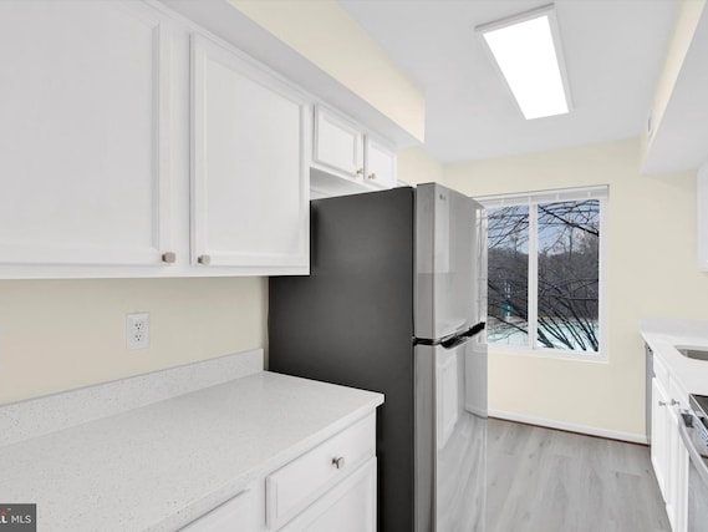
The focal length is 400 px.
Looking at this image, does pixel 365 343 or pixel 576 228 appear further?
pixel 576 228

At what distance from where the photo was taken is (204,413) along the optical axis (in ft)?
4.23

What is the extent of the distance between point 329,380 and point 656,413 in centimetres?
222

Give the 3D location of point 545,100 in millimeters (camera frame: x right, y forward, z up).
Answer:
(1154, 2452, 997)

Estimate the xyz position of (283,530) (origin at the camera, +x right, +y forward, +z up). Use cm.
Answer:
(-18, 105, -68)

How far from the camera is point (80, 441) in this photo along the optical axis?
1064 mm

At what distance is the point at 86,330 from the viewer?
1216 millimetres

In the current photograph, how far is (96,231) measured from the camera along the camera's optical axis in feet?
3.13

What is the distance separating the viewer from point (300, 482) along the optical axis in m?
1.10

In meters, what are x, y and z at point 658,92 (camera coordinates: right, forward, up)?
(1.62, 2.17, 0.92)

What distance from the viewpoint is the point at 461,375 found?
5.60 feet

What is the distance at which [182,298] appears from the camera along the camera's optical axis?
1510mm

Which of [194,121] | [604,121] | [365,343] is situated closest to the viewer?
[194,121]

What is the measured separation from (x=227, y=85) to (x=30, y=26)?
1.72ft

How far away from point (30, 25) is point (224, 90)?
0.51 meters

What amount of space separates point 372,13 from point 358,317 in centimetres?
129

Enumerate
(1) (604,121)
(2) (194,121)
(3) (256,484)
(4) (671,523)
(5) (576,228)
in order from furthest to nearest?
(5) (576,228), (1) (604,121), (4) (671,523), (2) (194,121), (3) (256,484)

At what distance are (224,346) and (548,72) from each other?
6.90 ft

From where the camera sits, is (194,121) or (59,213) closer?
(59,213)

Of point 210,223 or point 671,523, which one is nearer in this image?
point 210,223

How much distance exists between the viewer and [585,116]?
2.81 metres

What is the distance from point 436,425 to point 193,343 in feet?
3.17

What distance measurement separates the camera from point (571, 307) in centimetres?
366
